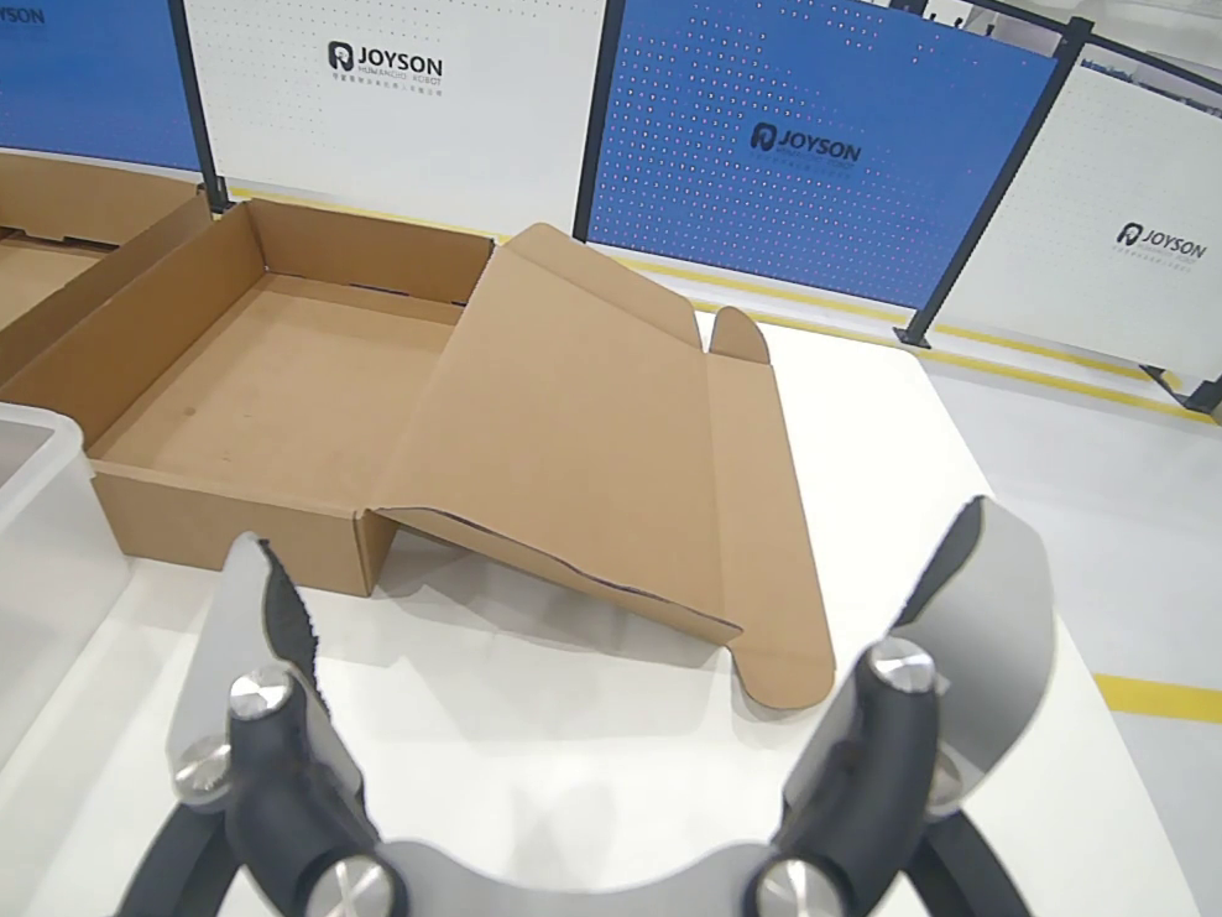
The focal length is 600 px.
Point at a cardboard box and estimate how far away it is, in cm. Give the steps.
Pixel: (311, 380)
Edge pixels: (76, 326), (799, 499)
Apparent size = sqrt((799 - 76)^2 + (499 - 326)^2) = 743 px
Physical size: about 48.1 cm
Distance from the camera = focal length * physical size / apparent size = 600 * 48.1 / 743 = 38.8 cm
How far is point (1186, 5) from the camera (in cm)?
193.5
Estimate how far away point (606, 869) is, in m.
0.249
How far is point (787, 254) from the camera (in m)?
2.366
